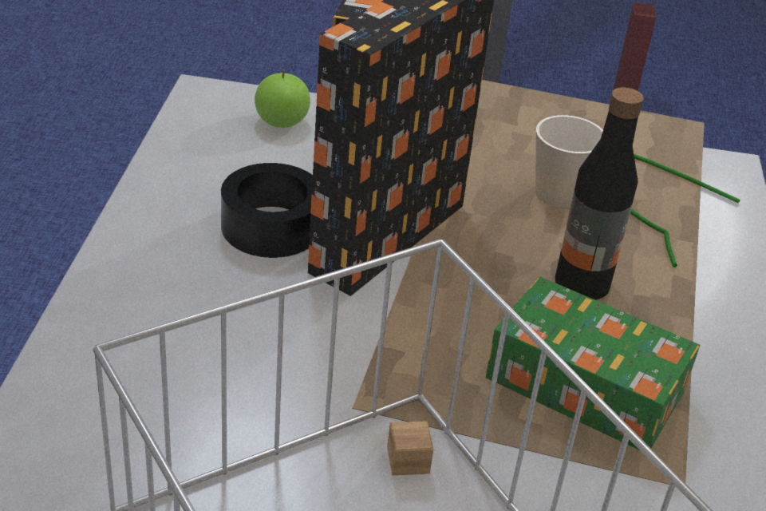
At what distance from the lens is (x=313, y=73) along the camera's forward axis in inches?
128.64

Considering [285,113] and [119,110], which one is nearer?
[285,113]

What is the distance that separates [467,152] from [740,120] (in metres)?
2.21

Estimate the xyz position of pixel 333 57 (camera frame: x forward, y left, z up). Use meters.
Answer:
(1.037, 0.045, 0.180)

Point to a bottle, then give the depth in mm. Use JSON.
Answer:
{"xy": [602, 202], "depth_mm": 1130}

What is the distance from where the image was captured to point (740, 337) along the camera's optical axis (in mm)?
1181

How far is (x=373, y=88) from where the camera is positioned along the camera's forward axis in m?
1.04

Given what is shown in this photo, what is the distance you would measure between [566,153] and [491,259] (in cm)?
15.1

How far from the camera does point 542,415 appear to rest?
3.502 ft

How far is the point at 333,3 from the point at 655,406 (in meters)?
2.82

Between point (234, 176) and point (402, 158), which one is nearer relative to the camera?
point (402, 158)

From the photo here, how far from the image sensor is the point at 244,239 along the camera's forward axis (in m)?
1.22

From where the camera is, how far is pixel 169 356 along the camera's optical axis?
1.09 metres

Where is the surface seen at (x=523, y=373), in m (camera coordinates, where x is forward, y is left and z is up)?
(1.071, -0.131, -0.110)

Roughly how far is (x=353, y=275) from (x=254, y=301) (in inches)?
11.61

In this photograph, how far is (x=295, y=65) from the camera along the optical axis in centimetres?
329.9

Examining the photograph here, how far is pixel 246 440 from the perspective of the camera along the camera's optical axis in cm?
101.5
